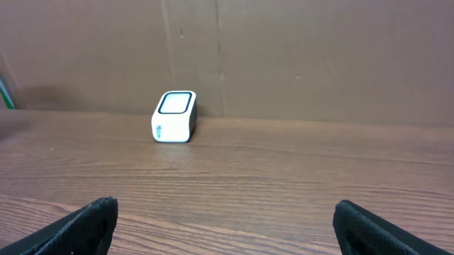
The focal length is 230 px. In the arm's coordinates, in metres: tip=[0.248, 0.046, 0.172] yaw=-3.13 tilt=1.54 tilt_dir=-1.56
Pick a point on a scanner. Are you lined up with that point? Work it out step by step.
Scanner: pixel (174, 116)
Spot straight below the gripper: below the picture
Offset right in the picture ≈ -0.124 m
Offset up in the picture ≈ 0.405 m
Picture right, in the arm's axes = (cos(yaw), sin(yaw)) = (cos(-3.13), sin(-3.13)) = (-1.000, -0.012)
Picture up, in the arm's axes = (-sin(yaw), cos(yaw)) = (0.012, -1.000)
Move = offset right · picture right + offset up · picture up = -0.124 · (-1.000, -0.012) + 0.405 · (0.012, -1.000) = (0.129, -0.404) m
Goal = tip + move = (0.248, 0.046) + (0.129, -0.404) = (0.377, -0.358) m
Length of the move = √(0.129² + (-0.404)²) = 0.424 m
Lined up (within 0.02 m)? 0.424 ≥ 0.02, so no
